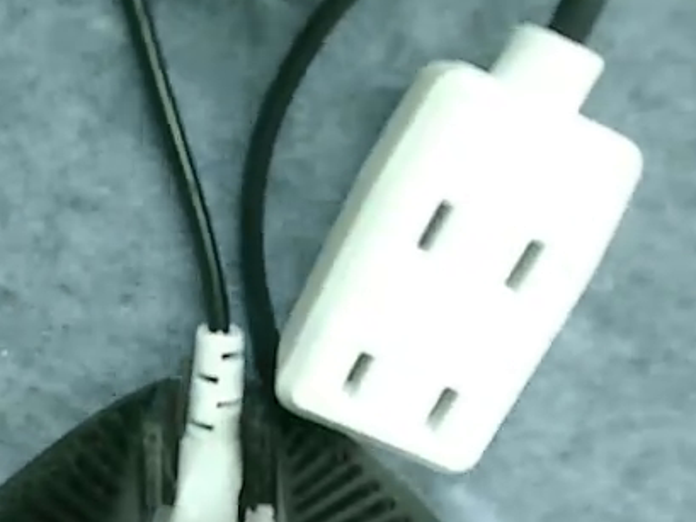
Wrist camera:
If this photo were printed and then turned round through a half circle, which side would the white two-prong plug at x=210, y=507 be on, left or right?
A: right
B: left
A
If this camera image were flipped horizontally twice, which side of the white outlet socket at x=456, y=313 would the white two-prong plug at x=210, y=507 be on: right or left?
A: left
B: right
A
